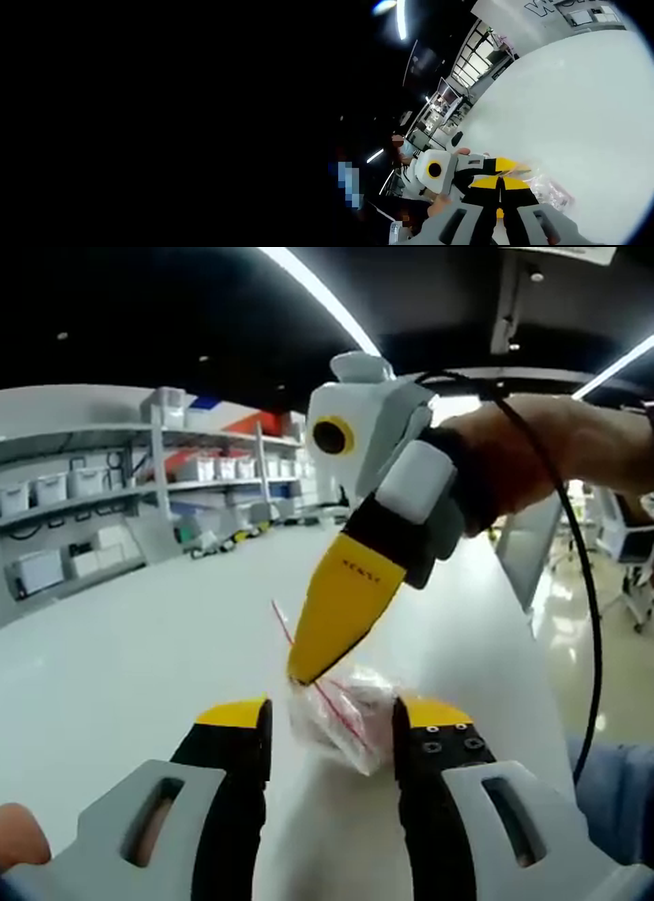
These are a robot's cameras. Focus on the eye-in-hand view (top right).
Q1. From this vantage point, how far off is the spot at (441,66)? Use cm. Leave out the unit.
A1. 62.0

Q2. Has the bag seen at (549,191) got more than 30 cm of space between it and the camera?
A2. no

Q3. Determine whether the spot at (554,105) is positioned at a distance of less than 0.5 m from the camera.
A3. yes

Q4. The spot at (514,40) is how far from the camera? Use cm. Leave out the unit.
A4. 201.3

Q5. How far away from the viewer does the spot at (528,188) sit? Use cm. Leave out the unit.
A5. 8.0

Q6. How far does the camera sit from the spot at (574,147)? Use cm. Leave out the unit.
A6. 14.5

